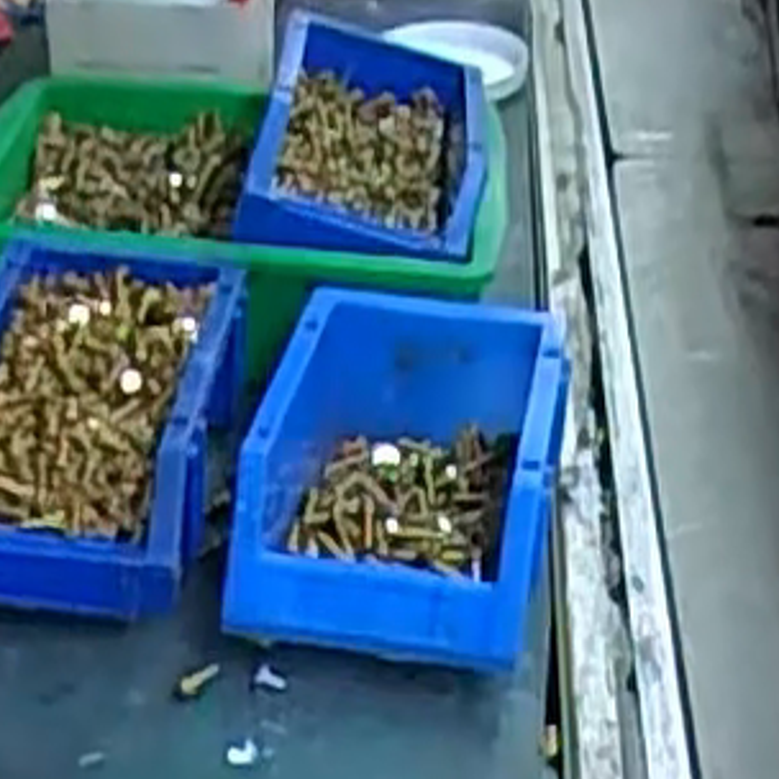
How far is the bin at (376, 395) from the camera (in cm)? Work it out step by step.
Endpoints: (412, 296), (368, 656)
Real size ~ 14.2 cm
Apparent size = sqrt((412 - 368)**2 + (656 - 296)**2) = 363 px
Focal length ~ 1670 px
Depth = focal length * real size / apparent size = 1670 * 14.2 / 363 = 65.3 cm
